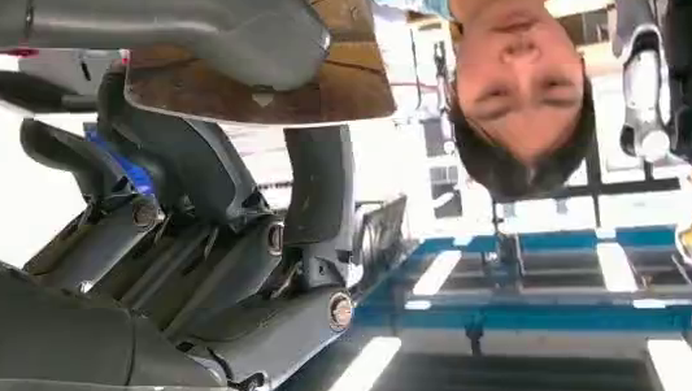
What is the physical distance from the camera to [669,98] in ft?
5.660

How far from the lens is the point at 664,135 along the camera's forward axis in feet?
5.457

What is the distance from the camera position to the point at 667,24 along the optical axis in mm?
1711

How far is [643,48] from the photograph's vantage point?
1.663 meters

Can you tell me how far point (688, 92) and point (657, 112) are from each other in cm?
12.0

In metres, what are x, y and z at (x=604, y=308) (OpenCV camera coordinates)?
(1.765, 0.777, 3.974)

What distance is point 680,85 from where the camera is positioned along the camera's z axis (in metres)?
1.712

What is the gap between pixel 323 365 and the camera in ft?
13.203

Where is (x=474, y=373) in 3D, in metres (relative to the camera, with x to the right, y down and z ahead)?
(0.782, 1.095, 3.518)

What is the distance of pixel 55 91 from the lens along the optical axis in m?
1.262

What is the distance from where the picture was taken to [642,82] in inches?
65.51

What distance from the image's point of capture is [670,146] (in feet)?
5.620

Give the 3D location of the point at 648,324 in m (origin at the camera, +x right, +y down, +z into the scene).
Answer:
(2.038, 0.871, 3.929)
